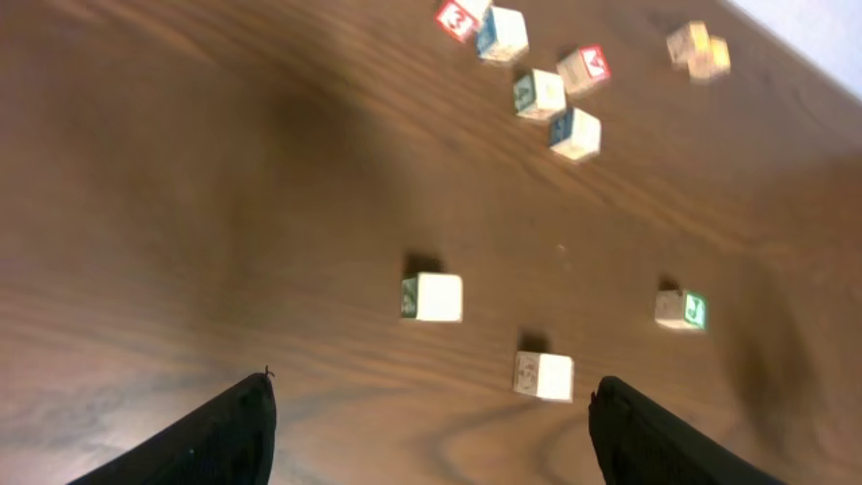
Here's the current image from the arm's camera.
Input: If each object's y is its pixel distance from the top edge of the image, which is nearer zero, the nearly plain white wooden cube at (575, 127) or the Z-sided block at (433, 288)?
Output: The nearly plain white wooden cube
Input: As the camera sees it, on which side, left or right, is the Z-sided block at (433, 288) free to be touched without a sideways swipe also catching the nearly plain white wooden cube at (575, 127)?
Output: Left
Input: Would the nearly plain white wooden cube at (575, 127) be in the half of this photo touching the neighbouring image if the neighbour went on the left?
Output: No
